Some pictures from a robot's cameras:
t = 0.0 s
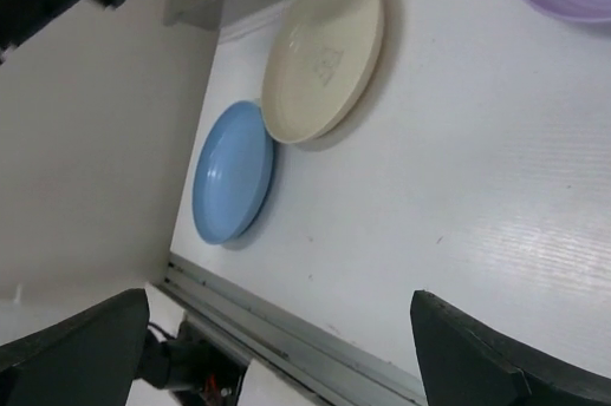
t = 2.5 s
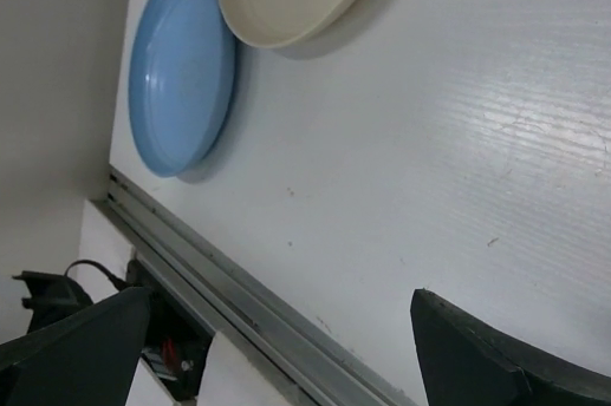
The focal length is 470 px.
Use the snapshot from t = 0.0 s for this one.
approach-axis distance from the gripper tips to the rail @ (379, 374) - 8.4 cm
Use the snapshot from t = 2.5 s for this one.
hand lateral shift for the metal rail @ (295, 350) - 0.6 cm to the right
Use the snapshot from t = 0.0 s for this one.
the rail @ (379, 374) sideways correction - 7.6 cm to the right
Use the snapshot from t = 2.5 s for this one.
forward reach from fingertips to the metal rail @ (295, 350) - 8.5 cm
